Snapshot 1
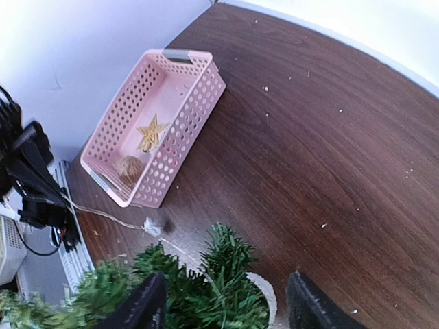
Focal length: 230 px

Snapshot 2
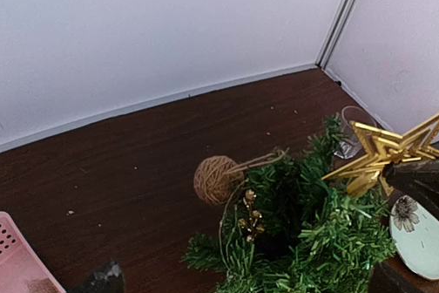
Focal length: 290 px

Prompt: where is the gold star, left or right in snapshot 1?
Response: left

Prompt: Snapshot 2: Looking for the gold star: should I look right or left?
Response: right

